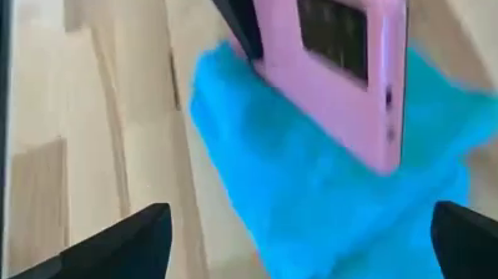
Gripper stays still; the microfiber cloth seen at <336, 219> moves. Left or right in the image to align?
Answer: left
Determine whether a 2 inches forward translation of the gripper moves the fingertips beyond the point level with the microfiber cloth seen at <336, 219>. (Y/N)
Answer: N.
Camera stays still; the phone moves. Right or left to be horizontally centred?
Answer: left
